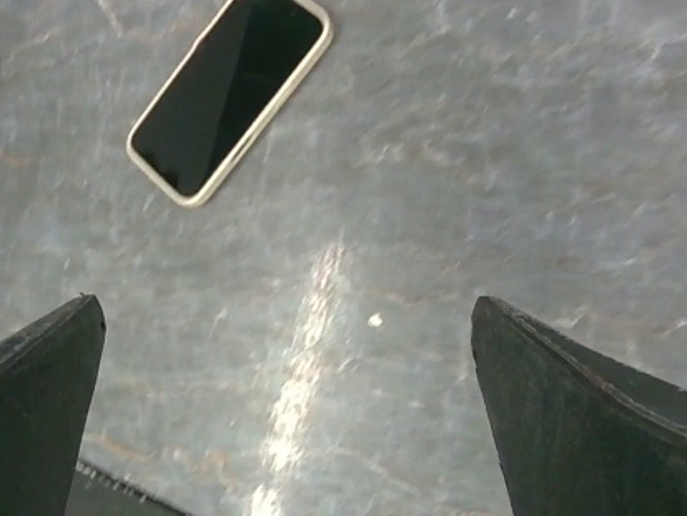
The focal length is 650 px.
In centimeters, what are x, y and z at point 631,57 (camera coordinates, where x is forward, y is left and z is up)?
(35.3, -15.4, 10.8)

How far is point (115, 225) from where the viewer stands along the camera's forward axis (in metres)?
0.437

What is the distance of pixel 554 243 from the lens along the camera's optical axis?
35.7 cm

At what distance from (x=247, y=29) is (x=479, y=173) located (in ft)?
0.574

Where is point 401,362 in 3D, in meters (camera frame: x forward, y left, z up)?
(0.375, -0.032, -0.058)

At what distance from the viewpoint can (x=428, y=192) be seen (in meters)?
0.378

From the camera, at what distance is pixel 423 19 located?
0.387 m

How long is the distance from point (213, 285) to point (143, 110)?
0.135 meters

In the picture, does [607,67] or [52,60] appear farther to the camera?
[52,60]

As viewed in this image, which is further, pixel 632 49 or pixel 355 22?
pixel 355 22

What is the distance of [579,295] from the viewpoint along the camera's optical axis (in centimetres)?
35.1

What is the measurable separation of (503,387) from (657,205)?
10.04 inches

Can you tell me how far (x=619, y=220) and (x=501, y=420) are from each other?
249 millimetres

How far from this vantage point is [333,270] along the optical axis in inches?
15.39

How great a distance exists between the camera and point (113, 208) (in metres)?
0.439

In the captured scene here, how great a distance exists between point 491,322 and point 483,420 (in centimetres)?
23.9

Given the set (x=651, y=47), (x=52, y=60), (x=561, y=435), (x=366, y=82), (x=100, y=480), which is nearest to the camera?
(x=561, y=435)

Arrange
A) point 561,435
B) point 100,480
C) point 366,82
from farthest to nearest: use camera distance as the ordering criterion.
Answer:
point 100,480, point 366,82, point 561,435

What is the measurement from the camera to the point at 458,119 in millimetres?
377

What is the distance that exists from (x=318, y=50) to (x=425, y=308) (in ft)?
0.553

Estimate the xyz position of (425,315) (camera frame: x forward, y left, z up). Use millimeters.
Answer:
(373, -45, -32)

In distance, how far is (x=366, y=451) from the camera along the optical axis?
37.7 centimetres

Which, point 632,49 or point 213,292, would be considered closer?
point 632,49
